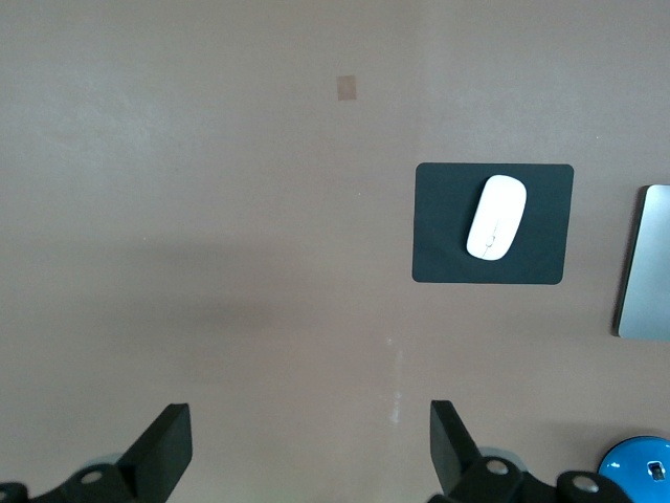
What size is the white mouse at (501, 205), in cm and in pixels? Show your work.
True span ≈ 11.1 cm
Edge pixels: (484, 258), (511, 177)
Span in pixels = √((511 − 484)² + (258 − 177)²) = 85 px
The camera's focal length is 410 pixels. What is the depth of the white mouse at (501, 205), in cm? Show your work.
Distance from the camera = focal length × true span ÷ span in pixels = 410 × 11.1 ÷ 85 = 53.5 cm
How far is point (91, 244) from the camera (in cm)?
57.6
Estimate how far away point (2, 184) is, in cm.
56.5
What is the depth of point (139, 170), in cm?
55.4
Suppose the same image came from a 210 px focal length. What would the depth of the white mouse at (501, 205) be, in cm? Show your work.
Distance from the camera = focal length × true span ÷ span in pixels = 210 × 11.1 ÷ 85 = 27.4 cm
